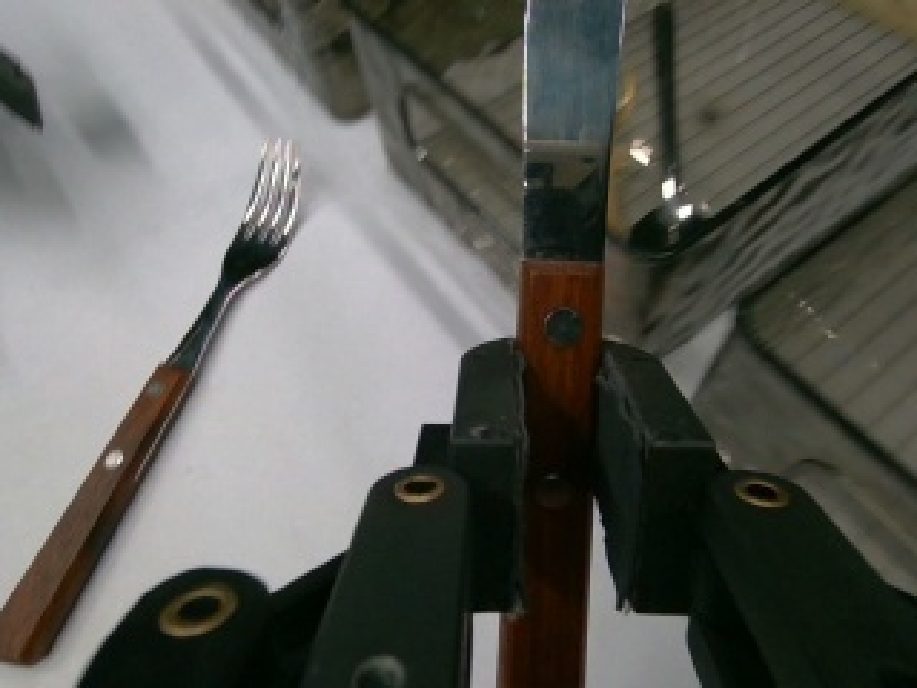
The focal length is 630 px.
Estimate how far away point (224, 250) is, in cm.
26.1
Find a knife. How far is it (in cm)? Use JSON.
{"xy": [565, 67], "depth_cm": 8.3}
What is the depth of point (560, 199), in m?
0.086
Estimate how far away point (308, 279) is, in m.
0.250
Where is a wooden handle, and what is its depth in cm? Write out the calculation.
Position in the image: (18, 640)
Opposite edges: (73, 504), (115, 529)
Apparent size = sqrt((115 - 73)**2 + (529 - 504)**2) = 49 px
Actual size ~ 1.5 cm
Distance = focal length * actual size / apparent size = 630 * 1.5 / 49 = 19.3 cm
